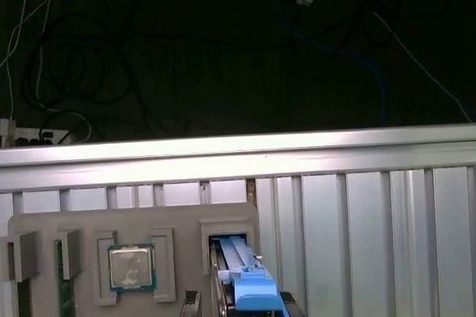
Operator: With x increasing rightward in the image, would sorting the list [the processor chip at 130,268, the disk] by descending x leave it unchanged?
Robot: No
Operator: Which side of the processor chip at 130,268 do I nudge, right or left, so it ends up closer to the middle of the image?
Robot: Left
